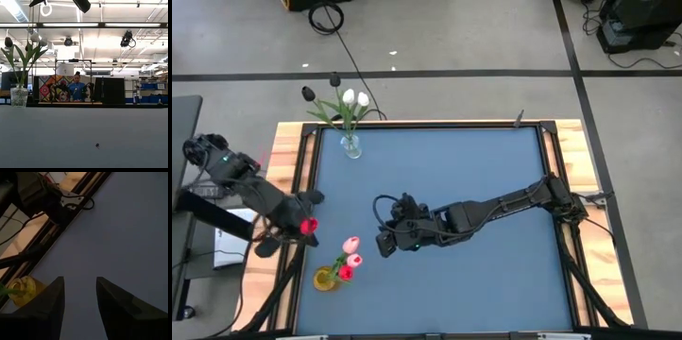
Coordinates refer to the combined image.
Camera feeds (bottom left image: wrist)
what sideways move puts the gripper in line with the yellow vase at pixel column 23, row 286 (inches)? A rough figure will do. 4 in to the left
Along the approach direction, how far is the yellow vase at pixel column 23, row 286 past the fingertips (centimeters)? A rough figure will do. 20 cm
